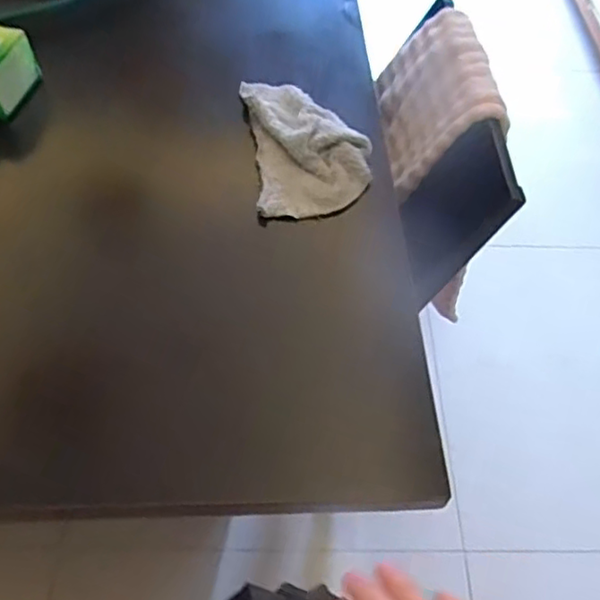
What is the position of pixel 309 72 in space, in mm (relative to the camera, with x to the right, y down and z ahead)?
(13, -311, 874)

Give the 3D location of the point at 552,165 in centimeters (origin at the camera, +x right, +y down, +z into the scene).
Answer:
(74.2, -39.7, 188.4)

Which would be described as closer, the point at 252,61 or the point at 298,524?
the point at 252,61

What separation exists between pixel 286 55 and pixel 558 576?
4.858 ft

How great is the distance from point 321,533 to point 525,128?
4.472ft

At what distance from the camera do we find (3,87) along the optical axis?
75.7 cm

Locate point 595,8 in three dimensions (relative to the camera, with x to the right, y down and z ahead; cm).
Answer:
(111.2, -109.5, 240.3)

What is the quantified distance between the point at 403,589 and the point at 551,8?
256.9cm

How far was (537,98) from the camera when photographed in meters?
2.08

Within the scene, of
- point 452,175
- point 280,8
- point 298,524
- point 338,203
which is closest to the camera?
point 338,203

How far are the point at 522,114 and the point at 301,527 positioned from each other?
56.98 inches

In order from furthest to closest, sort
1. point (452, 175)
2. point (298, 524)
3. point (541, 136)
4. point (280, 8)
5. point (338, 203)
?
point (541, 136)
point (298, 524)
point (280, 8)
point (452, 175)
point (338, 203)

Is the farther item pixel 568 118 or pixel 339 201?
pixel 568 118

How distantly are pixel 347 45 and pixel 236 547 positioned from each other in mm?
935

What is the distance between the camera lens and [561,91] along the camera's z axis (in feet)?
6.96

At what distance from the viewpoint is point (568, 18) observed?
2.37 meters

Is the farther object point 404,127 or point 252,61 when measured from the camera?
point 404,127

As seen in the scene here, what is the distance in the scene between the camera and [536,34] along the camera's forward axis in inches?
90.95

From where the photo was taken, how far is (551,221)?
183.8 centimetres

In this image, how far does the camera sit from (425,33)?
0.97 m

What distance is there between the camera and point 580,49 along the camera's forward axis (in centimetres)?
227.1

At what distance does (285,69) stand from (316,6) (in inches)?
6.80

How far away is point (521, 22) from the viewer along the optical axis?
91.93 inches
